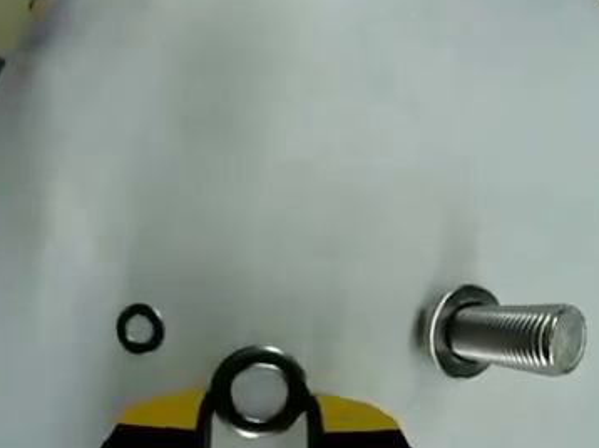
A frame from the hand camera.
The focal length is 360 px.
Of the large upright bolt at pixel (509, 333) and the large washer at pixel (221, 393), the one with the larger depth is the large washer.
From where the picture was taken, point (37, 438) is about 0.10 m away.
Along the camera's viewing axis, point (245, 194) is 0.13 m out.
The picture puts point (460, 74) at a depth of 0.16 m.
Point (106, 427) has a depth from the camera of 0.11 m.
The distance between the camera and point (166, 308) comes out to 0.12 m.
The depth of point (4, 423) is 0.10 m.
